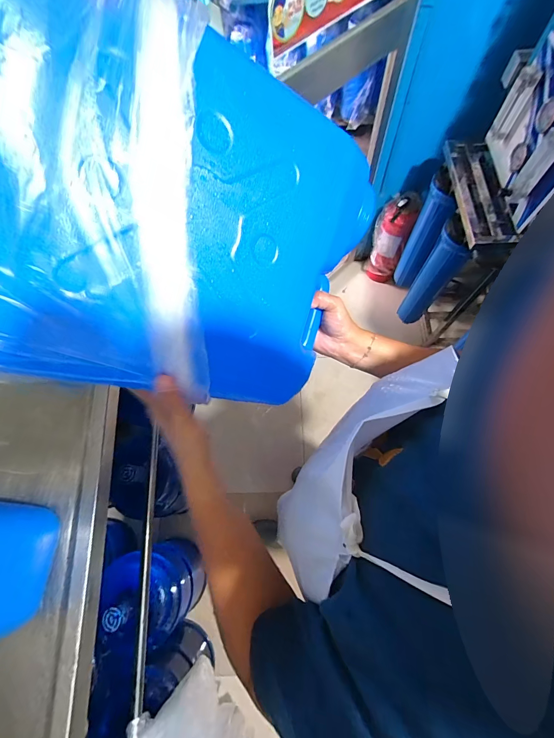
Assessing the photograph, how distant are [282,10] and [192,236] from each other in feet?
2.131

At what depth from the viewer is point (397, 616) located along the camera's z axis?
6.93 inches

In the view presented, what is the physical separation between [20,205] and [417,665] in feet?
1.130

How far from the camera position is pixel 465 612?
0.530ft

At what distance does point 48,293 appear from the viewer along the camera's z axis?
241 mm

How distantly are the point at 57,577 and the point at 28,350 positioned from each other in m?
0.475

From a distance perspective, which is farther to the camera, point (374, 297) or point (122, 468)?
point (374, 297)

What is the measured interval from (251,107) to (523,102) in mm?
938

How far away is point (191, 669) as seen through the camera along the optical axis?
3.294 ft

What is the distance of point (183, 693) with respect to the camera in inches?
36.45

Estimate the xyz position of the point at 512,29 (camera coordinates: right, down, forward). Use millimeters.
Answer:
(635, -917, 887)

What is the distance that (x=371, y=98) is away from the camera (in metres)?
1.716

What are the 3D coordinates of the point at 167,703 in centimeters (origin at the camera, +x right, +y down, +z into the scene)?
(-27.5, 84.3, 82.8)

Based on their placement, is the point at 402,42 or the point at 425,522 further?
the point at 402,42

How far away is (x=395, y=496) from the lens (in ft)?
0.764

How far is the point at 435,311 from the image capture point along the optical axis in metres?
1.528

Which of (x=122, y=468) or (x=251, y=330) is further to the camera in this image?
(x=122, y=468)

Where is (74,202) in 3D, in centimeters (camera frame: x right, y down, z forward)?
(-14.2, -11.7, 23.1)

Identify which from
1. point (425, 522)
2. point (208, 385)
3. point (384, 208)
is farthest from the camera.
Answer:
point (384, 208)

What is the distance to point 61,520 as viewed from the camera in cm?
56.6

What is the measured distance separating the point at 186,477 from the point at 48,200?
26.4 cm

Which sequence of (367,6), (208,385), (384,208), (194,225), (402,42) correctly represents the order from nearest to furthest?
(194,225), (208,385), (367,6), (402,42), (384,208)

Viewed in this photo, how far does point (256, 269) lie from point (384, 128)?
1286 millimetres
